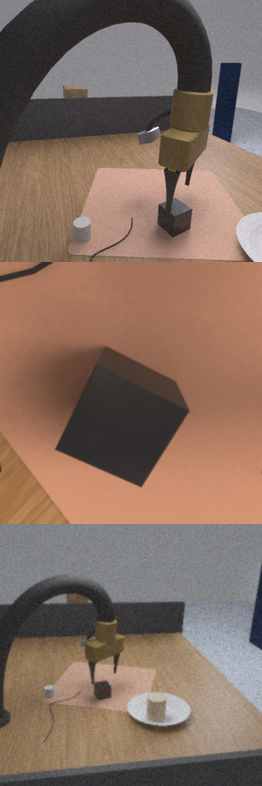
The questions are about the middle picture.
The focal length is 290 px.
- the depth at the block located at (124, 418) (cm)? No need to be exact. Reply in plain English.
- 14 cm, roughly.
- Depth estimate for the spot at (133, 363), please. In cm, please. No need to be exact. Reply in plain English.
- About 17 cm.
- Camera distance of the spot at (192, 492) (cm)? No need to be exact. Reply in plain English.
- 21 cm from the camera.
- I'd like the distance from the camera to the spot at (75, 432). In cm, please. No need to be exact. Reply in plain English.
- Estimated at 14 cm.
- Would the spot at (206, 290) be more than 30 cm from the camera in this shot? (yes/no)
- no
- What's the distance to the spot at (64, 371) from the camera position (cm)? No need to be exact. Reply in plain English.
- 18 cm.
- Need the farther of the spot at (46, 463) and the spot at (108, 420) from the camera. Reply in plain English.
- It's the spot at (46, 463).
